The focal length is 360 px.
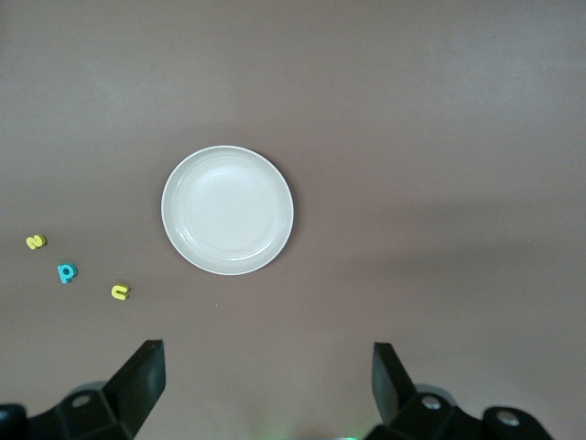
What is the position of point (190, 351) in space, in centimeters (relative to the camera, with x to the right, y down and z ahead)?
(-18.2, 22.7, 61.7)

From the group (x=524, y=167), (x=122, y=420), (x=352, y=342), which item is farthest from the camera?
(x=352, y=342)

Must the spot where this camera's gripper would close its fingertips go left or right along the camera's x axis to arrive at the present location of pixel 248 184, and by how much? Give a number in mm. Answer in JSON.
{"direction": "left", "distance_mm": 60}

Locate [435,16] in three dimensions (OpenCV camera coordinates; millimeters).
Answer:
(197, -287, 492)

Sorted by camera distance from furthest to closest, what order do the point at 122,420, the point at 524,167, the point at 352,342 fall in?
the point at 352,342 > the point at 524,167 > the point at 122,420

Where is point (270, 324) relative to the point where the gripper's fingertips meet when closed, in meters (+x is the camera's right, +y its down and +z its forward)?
(-0.031, 0.115, 0.440)

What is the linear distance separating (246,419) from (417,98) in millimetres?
623

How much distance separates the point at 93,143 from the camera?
53.3 centimetres

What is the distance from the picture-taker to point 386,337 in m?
0.609

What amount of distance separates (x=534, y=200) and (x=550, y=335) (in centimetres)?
24.7

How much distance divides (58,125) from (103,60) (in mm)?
121

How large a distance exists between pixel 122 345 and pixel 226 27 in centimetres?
54.3

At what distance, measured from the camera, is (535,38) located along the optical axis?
49.9cm

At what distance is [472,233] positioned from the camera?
1.854 feet

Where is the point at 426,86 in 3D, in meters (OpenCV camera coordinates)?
(0.191, -0.197, 0.514)

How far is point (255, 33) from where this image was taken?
0.498m

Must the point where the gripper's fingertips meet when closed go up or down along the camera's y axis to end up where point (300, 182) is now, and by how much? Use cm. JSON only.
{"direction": "up", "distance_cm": 11.9}

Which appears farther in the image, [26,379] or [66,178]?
[26,379]

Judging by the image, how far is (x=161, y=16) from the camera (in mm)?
493

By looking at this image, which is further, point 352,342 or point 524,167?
point 352,342

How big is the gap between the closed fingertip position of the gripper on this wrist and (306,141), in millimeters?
411

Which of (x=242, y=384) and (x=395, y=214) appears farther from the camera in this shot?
(x=242, y=384)

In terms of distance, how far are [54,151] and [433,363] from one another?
71.3 centimetres

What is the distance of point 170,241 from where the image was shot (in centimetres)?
57.0

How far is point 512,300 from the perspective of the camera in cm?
59.2

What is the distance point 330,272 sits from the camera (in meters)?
0.581

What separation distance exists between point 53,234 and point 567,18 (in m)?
0.832
